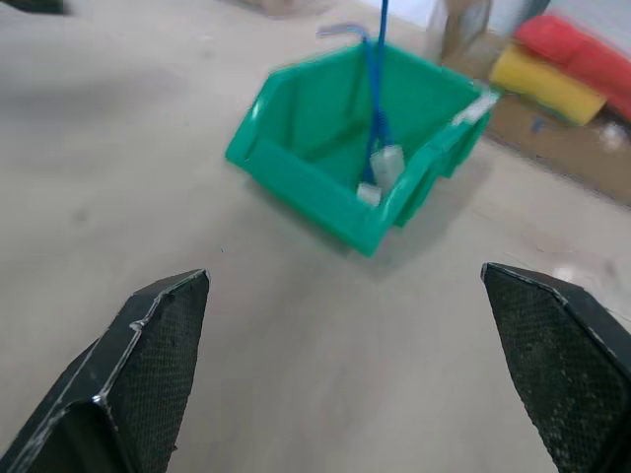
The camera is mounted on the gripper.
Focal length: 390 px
[request] what depth is the white coupler at [387, 165] at
Report lengths in meters.
[reply] 0.277 meters
[request] what depth is the spot at pixel [90, 204] at
Report lengths in meters.
[reply] 0.248 meters
[request] what depth is the spot at pixel [511, 353] at
Report lengths in meters.
[reply] 0.088 meters
[request] what depth is the spot at pixel [593, 208] at
Report lengths in meters.
[reply] 0.360 meters
[request] what depth is the spot at pixel [466, 34] at
Report lengths in meters.
[reply] 0.421 meters
